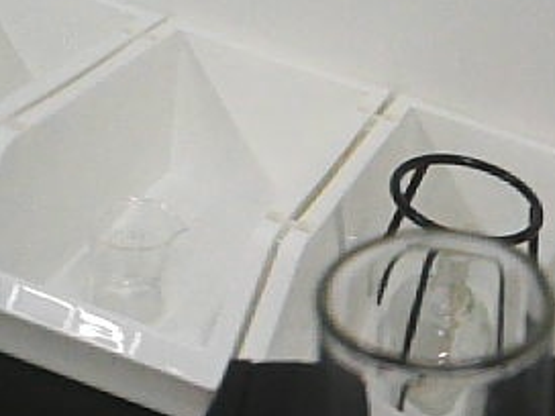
1. How far does the camera sit from point (x=149, y=251)? Round it.
62 cm
2. Depth of point (x=11, y=204) from the viewer? Round it.
55 cm
3. Taking depth into account, what's the distance between point (x=131, y=188) and point (x=488, y=127)? Round it.
23 cm
4. Give me the depth of point (x=131, y=188). Round it.
67 cm
5. Straight-line distance, point (x=435, y=147) to point (x=541, y=86)? Round it.
8 cm
6. Distance, point (x=207, y=300) to point (x=149, y=251)? Round it.
4 cm
7. What distance is point (x=435, y=147) from the camera at? Round it.
63 cm
8. Need depth of point (x=488, y=127) from the camera. Round it.
62 cm
